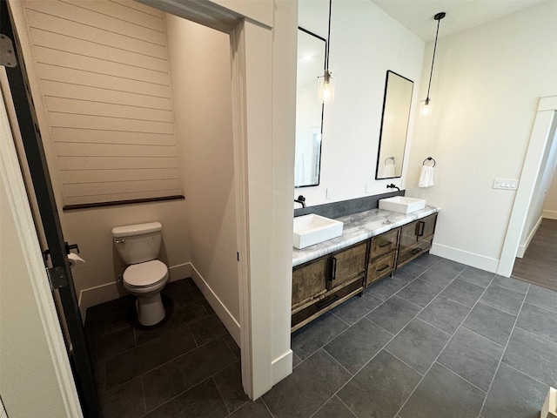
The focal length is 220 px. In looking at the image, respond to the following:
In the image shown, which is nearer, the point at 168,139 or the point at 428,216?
the point at 168,139

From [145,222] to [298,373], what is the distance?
6.40ft

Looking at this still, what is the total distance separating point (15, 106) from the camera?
30.1 inches

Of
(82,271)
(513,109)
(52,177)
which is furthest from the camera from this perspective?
(513,109)

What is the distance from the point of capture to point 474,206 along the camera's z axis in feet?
9.27

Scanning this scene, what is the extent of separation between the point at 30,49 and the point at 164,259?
2.02m

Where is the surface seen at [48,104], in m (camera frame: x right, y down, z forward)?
(-1.82, -0.83, 1.72)

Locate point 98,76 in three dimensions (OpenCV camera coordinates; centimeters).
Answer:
(-155, -114, 187)

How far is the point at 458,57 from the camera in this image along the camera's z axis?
2.72 m

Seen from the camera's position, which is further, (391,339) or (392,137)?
(392,137)

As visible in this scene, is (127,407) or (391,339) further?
(391,339)

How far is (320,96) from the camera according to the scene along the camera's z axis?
70.4 inches

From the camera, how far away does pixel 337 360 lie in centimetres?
159

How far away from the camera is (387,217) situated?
2553 mm

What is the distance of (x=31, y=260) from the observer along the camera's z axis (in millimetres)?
621

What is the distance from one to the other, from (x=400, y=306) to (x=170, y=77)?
326 centimetres

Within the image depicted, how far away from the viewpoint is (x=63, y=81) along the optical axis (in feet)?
5.72

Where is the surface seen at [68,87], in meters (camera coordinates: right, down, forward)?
(-1.71, -0.99, 1.76)

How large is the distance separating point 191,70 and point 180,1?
1.11m

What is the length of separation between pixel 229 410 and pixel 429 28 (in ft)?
13.7

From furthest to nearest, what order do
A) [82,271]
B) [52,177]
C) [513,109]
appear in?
[513,109]
[82,271]
[52,177]

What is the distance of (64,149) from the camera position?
1.83 metres

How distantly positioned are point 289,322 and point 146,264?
146cm
